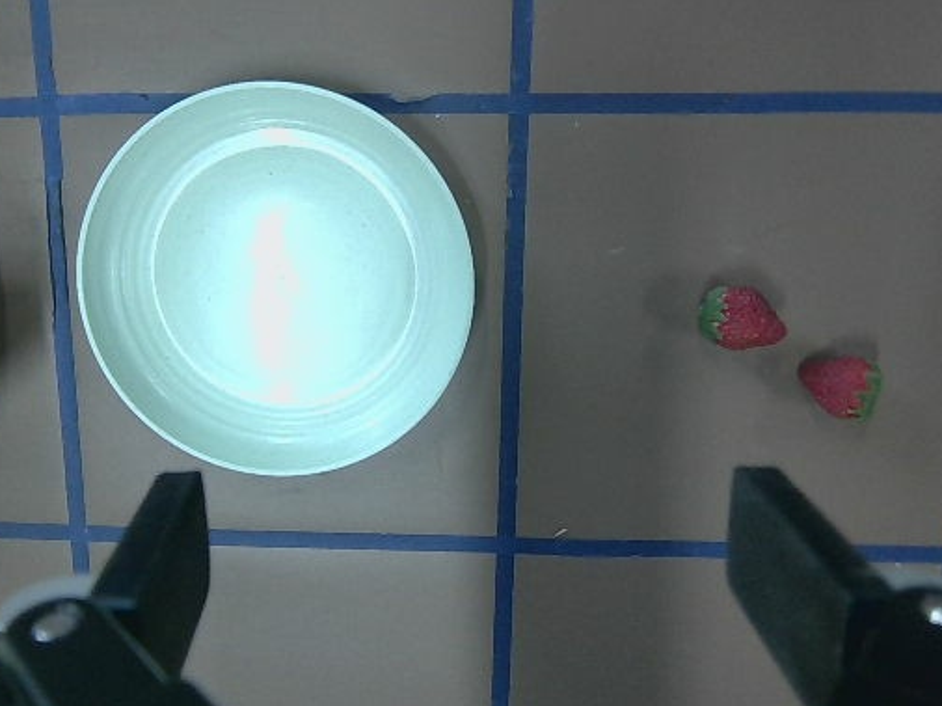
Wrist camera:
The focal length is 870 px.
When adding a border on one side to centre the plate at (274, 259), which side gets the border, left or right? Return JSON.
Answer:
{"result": "left"}
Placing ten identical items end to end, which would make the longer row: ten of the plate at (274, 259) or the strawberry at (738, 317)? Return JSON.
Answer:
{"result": "the plate"}
